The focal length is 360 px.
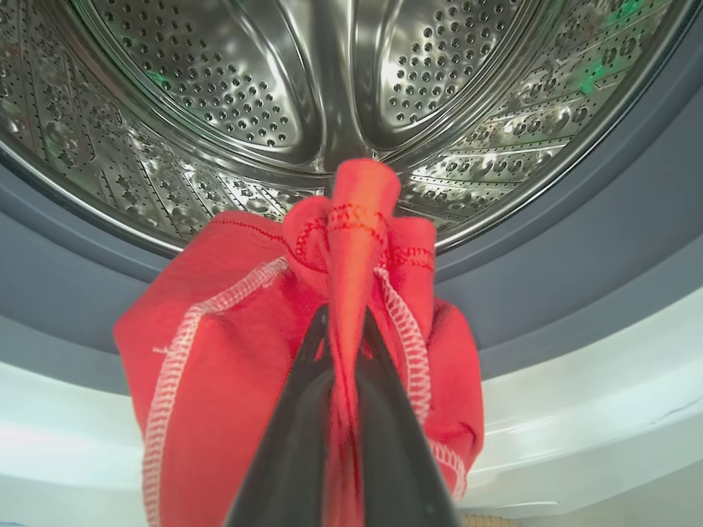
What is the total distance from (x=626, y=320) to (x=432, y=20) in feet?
1.155

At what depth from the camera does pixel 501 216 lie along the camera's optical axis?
0.194 metres

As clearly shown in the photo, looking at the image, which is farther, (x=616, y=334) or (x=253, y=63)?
(x=253, y=63)

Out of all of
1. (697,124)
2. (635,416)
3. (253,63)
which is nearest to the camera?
(697,124)

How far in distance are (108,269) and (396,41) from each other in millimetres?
348

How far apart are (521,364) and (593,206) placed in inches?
2.95

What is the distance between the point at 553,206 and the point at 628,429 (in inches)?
4.72

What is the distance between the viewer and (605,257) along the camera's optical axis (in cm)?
14.2

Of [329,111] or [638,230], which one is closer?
[638,230]

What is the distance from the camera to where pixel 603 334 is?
5.27 inches

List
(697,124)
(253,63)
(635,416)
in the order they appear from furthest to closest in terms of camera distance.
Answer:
(253,63), (635,416), (697,124)

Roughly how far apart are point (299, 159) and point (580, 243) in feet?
1.123

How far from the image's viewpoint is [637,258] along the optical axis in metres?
0.131

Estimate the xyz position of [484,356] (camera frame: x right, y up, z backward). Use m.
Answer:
(0.057, -0.040, -0.155)

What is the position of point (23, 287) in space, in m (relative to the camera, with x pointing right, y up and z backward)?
(-0.123, -0.009, -0.128)

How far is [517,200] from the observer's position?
0.190 metres

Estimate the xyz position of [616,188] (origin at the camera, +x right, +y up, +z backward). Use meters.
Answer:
(0.111, 0.031, -0.150)

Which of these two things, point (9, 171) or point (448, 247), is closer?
point (9, 171)

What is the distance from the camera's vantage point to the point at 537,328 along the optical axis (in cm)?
14.8

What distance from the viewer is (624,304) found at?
13.0 cm

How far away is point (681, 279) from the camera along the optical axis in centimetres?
11.8

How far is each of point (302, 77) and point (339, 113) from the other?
57 millimetres

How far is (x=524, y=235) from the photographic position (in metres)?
0.177
